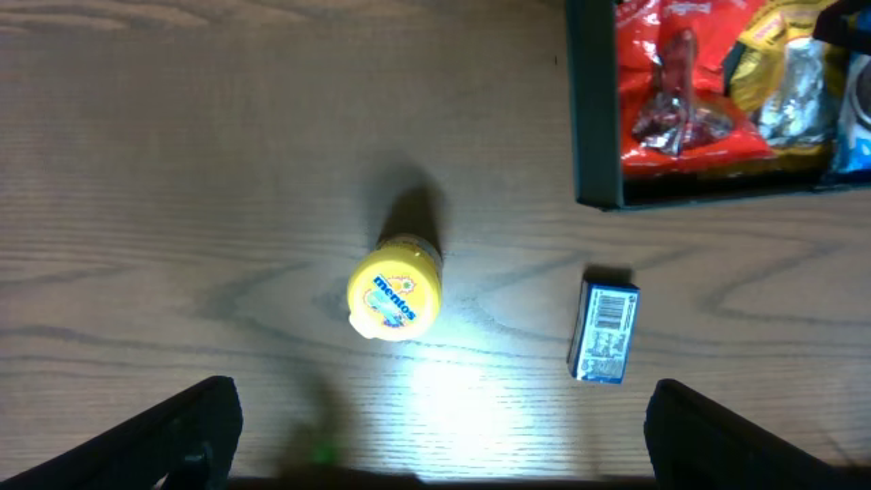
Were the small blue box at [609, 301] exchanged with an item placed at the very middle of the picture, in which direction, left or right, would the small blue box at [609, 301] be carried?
Left
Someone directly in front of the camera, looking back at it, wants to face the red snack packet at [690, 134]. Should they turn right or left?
Left
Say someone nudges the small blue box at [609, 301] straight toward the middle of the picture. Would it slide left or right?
Left
